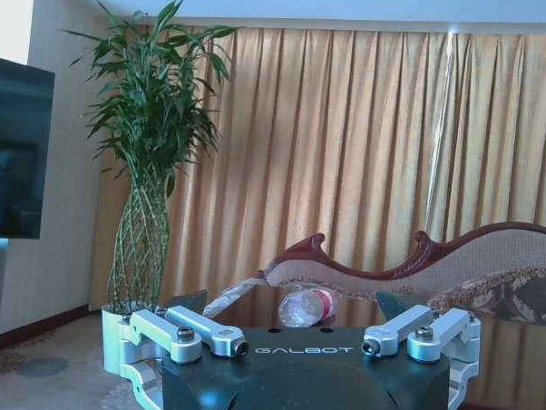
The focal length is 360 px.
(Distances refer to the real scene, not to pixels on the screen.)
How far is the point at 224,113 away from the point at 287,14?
80.2cm

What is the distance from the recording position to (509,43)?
2.409 metres

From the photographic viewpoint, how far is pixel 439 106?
7.973ft

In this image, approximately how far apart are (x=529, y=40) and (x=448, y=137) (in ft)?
2.728

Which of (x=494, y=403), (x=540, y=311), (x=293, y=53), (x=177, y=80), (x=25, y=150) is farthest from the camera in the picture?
(x=293, y=53)

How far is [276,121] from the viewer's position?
103.54 inches

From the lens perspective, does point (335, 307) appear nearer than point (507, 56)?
Yes

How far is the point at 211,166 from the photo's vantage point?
269.0 cm

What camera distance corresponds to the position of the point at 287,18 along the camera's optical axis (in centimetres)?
248.9

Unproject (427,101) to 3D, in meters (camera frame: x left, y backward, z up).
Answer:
(-1.059, -2.439, 0.711)

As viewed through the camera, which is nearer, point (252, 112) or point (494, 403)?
point (494, 403)

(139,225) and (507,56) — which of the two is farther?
(507,56)

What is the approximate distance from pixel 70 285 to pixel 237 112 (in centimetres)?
177.5

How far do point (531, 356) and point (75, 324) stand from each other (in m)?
2.801

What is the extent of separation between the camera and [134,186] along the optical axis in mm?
2008

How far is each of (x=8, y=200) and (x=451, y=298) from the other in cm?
230.2

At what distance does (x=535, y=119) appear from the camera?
2.366m

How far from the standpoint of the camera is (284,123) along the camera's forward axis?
262.0 centimetres

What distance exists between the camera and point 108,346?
6.365 feet

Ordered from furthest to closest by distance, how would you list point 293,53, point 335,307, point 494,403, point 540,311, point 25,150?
point 293,53 → point 25,150 → point 540,311 → point 335,307 → point 494,403

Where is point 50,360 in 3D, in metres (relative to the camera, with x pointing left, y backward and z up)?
(1.281, -2.013, -0.896)

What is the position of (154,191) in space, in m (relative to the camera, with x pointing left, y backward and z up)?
(0.681, -2.054, 0.075)

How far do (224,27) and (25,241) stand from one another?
1791mm
